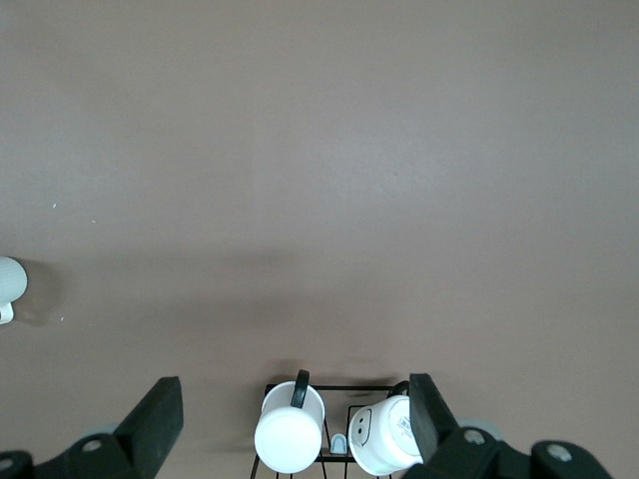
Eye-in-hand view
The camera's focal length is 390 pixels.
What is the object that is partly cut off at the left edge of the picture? It appears to be a white mug with a handle.
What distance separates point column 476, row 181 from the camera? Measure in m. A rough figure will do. Roughly 0.60 m.
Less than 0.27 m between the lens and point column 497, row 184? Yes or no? no
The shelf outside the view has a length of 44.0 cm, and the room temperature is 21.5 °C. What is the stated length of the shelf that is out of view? The stated length of the shelf is 44.0 cm.
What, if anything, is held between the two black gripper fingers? The gripper is not visibly grasping any object between its fingers.
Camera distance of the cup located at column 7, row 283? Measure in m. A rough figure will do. Approximately 0.58 m.
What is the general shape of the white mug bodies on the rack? The white mug bodies are roughly cylindrical.
